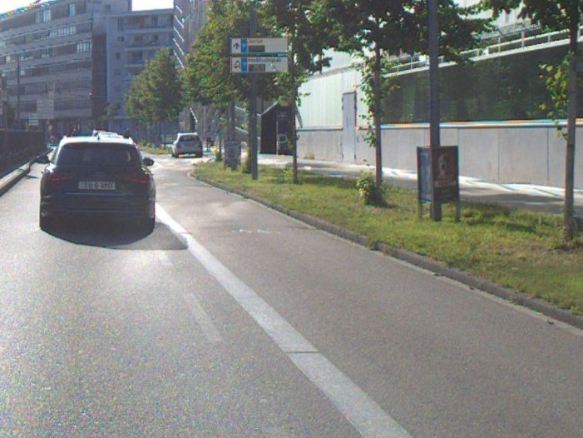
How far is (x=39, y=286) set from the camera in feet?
44.1

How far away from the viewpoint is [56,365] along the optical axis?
8769 mm

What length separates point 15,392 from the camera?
26.1 ft

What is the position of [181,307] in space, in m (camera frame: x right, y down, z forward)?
(-0.99, 0.76, 12.09)

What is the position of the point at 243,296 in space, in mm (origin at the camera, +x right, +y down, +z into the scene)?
(-463, 706, 12895)

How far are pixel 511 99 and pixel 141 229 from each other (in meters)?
29.0

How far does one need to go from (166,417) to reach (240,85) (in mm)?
39169

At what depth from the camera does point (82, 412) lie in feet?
24.7

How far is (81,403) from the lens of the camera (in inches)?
304

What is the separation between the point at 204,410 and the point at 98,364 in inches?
62.2

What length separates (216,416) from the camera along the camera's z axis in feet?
24.5

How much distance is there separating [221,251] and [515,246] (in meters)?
3.75

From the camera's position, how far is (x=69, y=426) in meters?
7.17

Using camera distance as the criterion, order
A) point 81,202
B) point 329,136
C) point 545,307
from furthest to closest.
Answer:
point 329,136 > point 81,202 > point 545,307

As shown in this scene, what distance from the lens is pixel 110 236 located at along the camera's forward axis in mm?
20263

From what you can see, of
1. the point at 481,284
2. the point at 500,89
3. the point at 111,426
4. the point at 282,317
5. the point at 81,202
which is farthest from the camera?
the point at 500,89

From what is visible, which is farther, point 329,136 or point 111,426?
point 329,136

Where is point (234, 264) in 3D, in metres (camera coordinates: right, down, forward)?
(-0.69, 0.52, 16.19)

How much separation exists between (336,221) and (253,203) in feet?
25.4

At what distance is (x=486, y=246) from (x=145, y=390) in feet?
32.2

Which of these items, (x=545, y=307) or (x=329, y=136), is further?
(x=329, y=136)

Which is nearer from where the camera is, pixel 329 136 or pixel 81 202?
pixel 81 202

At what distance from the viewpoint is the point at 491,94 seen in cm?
4884
